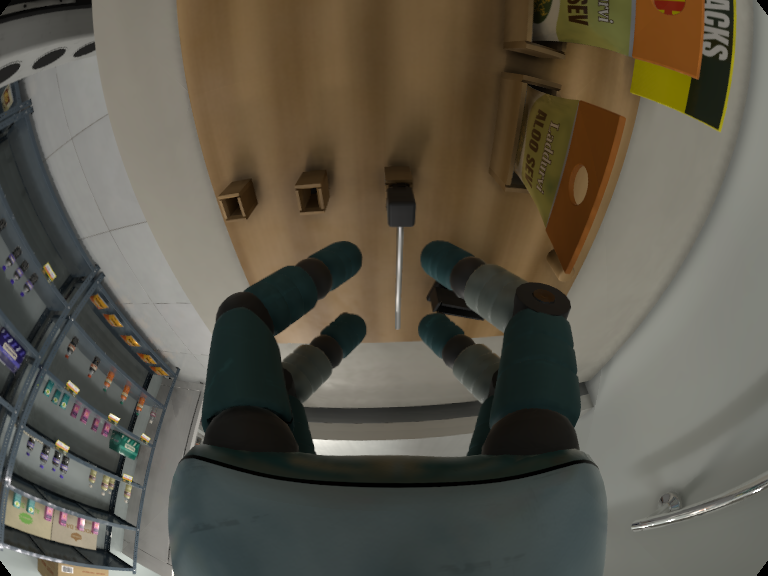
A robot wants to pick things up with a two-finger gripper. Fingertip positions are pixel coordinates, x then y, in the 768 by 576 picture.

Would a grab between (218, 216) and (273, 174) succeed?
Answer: Yes

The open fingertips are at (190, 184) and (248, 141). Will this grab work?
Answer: No

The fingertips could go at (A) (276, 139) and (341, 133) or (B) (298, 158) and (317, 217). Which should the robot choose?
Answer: B

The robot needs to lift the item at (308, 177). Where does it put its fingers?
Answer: [[285, 190], [345, 185]]

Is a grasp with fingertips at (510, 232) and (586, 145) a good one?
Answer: No

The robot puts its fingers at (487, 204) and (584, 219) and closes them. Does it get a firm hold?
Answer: Yes

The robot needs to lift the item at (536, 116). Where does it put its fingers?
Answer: [[533, 244], [583, 75]]

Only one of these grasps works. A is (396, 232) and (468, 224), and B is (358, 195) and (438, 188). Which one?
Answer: B

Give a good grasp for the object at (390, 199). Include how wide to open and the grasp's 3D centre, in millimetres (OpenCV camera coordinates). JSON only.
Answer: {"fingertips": [[365, 187], [429, 187]], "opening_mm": 37, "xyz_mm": [8, -58, 157]}

